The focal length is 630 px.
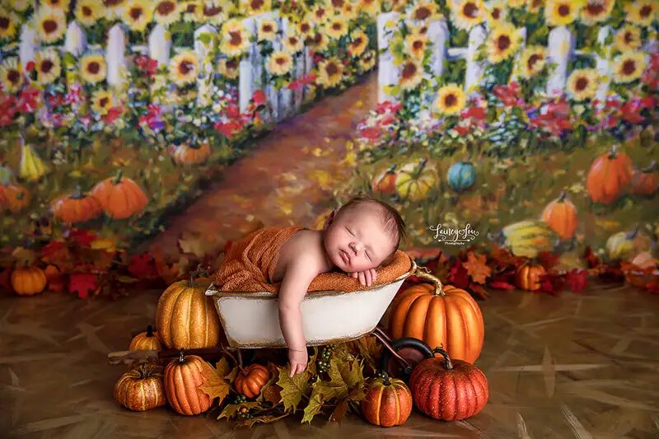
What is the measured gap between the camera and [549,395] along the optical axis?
2.22 m

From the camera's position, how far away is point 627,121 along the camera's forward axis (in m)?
3.54

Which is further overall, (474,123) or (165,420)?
(474,123)

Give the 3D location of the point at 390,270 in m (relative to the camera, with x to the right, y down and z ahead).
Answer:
(0.20, 0.17, 2.04)

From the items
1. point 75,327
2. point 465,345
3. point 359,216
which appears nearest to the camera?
point 359,216

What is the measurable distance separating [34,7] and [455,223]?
2634 millimetres

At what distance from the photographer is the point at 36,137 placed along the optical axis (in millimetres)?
3535

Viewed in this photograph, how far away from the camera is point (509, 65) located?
3.51 m

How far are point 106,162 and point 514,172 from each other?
2.32 metres

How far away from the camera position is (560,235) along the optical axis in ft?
12.0

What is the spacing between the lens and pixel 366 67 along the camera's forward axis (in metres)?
3.53

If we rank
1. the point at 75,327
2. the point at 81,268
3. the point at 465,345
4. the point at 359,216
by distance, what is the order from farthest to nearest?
the point at 81,268, the point at 75,327, the point at 465,345, the point at 359,216

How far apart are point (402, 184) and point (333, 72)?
2.44 ft

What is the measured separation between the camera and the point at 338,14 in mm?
3480

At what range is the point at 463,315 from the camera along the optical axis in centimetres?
232

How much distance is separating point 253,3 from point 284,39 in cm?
25

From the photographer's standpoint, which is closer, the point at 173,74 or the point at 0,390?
the point at 0,390

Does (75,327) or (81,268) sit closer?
(75,327)

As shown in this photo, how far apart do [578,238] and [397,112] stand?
1.29 meters

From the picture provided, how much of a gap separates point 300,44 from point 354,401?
7.08 ft

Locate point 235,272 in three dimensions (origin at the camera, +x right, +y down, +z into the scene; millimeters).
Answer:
(-311, 174, 2072)

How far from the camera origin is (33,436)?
1932mm

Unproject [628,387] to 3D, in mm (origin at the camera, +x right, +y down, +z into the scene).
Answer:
(1091, 614, 2299)
